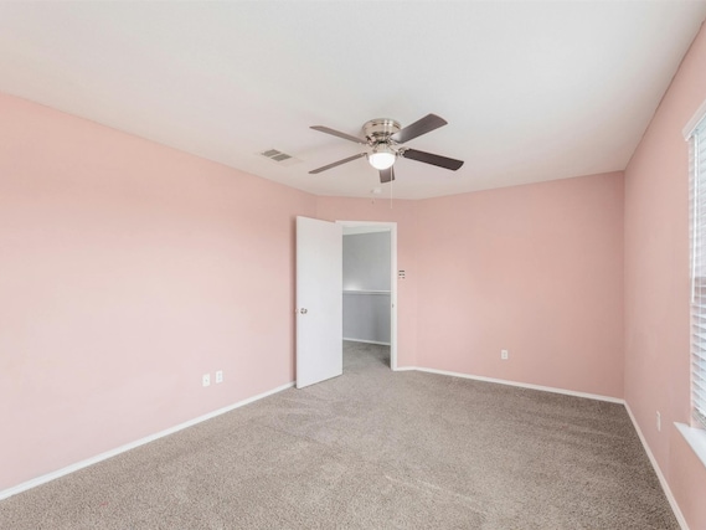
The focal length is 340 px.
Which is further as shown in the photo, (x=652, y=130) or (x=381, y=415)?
(x=381, y=415)

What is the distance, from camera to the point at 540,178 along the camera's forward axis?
12.4 feet

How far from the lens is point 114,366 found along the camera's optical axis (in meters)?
2.59

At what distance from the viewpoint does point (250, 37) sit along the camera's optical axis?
1.59 meters

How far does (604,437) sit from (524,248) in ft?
6.76

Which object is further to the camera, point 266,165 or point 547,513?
point 266,165

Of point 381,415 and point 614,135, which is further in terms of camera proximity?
point 381,415

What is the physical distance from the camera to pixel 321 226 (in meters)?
4.36

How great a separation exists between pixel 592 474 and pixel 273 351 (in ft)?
10.1

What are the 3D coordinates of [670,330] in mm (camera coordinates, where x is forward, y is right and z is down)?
(2009, 1903, 393)

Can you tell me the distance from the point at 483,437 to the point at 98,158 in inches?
145

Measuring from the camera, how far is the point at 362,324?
22.4 ft

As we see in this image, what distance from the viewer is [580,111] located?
7.30ft

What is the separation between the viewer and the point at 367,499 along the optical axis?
2.05 metres

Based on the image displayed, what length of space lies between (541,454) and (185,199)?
141 inches

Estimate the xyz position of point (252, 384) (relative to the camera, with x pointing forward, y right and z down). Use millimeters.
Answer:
(3688, -1082, 1285)

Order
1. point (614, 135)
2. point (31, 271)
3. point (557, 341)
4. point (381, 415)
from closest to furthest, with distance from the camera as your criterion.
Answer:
1. point (31, 271)
2. point (614, 135)
3. point (381, 415)
4. point (557, 341)

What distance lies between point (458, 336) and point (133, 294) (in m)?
3.66

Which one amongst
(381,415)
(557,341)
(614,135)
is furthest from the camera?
(557,341)

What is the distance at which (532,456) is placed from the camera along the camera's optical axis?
250 centimetres

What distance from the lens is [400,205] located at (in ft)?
15.7

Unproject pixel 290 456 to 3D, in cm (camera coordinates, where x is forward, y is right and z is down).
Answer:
(254, -46, 142)

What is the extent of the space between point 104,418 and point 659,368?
3.90 m
